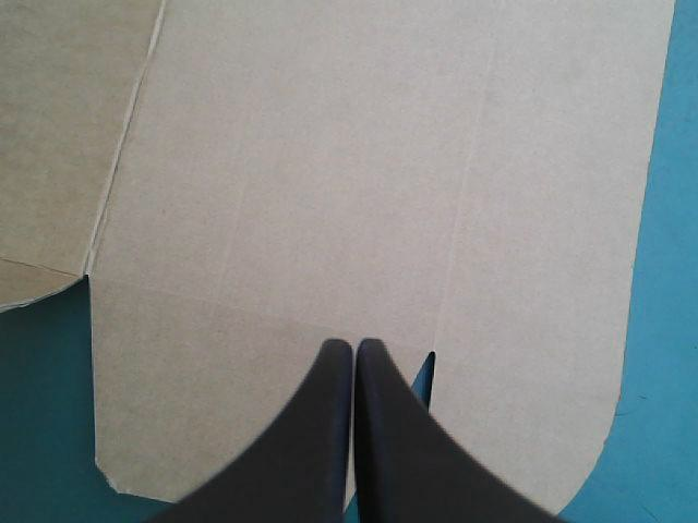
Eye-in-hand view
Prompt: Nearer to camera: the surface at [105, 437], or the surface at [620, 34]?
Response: surface at [105, 437]

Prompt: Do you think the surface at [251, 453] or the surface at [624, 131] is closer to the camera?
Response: surface at [251, 453]

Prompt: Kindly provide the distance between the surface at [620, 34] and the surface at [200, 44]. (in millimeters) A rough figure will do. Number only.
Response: 238

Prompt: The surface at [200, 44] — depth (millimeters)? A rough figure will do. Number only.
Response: 300

